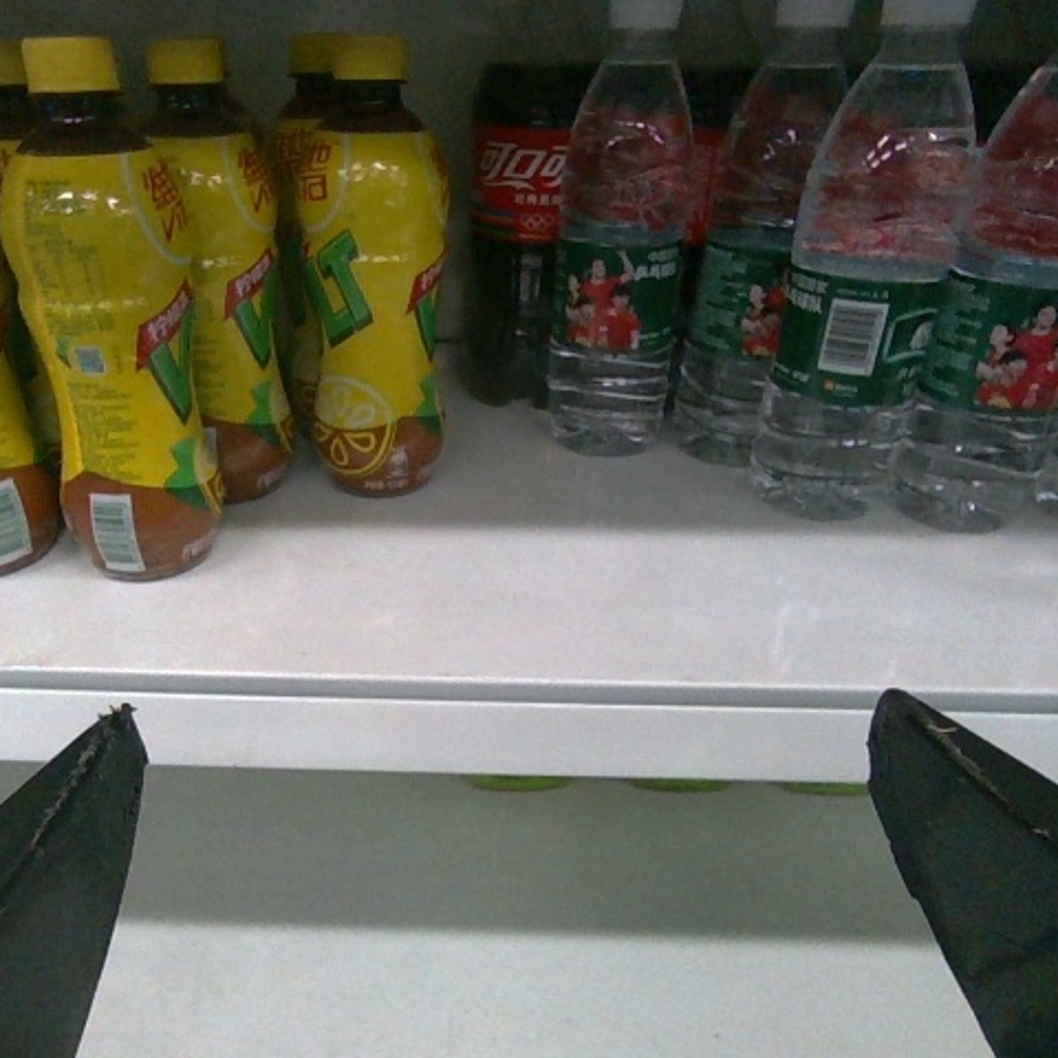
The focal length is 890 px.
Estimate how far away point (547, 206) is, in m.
0.477
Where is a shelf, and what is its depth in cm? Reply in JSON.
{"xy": [424, 596], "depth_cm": 38.0}
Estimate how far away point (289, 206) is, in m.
0.397
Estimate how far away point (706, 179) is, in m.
0.442
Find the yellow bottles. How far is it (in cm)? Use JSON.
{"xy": [117, 307], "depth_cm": 32.1}
